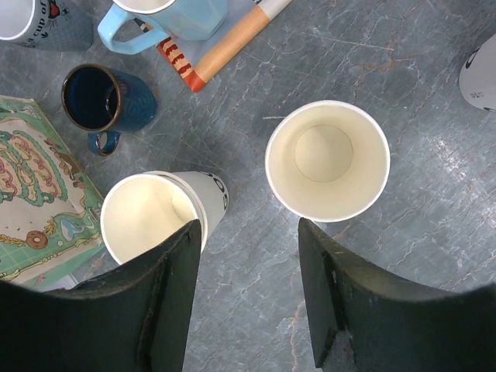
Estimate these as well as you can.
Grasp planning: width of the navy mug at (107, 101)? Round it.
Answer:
approx. 8 centimeters
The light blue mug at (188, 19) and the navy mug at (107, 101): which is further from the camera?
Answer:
the navy mug
